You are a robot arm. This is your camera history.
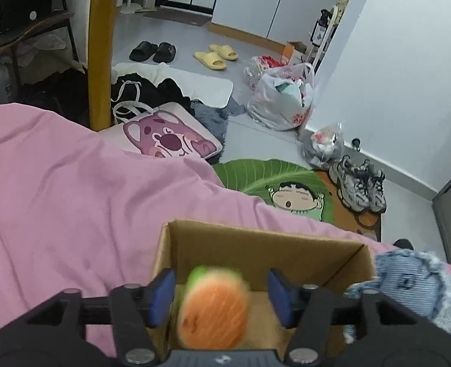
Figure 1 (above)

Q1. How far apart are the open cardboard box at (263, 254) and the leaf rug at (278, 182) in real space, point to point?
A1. 87.0cm.

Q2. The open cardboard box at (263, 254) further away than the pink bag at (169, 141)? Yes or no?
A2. No.

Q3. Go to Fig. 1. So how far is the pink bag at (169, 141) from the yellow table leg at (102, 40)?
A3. 40.4cm.

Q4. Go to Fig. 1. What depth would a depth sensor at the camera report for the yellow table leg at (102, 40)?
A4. 66.3cm.

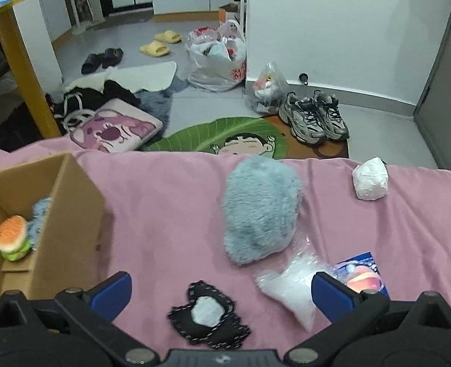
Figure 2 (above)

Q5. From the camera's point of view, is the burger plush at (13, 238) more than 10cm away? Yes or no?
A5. Yes.

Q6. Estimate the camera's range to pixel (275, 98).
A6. 111.1cm.

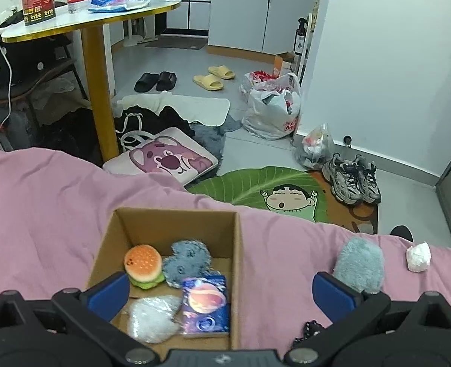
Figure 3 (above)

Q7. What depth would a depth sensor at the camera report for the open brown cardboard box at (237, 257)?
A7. 27.6cm.

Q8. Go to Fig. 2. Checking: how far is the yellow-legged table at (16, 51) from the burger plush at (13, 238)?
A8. 76.6cm.

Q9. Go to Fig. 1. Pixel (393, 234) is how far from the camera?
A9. 105.7cm.

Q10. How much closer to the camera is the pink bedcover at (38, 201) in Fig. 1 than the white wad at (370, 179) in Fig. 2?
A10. 3.9cm.

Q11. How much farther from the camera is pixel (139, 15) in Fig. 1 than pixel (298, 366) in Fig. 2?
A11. 211.7cm.

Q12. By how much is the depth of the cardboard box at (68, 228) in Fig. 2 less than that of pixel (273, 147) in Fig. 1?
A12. 100.6cm.

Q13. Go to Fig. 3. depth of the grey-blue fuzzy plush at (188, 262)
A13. 33.8cm.

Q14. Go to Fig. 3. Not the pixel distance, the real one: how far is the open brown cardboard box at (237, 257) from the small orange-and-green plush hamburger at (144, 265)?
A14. 12.9cm.

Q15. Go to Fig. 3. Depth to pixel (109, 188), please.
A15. 44.7cm.

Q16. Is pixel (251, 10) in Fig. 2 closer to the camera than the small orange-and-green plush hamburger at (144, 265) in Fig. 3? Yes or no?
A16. No.

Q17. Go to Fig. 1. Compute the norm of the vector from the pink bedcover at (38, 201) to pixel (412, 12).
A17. 127.6cm.

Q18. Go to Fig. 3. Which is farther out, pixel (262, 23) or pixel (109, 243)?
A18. Pixel (262, 23).

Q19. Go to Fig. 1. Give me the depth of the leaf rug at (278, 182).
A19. 106.0cm.

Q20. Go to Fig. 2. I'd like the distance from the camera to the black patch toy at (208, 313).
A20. 22.3cm.

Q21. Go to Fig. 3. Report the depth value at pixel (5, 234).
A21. 36.5cm.

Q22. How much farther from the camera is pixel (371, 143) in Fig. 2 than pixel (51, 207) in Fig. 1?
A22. 83.3cm.

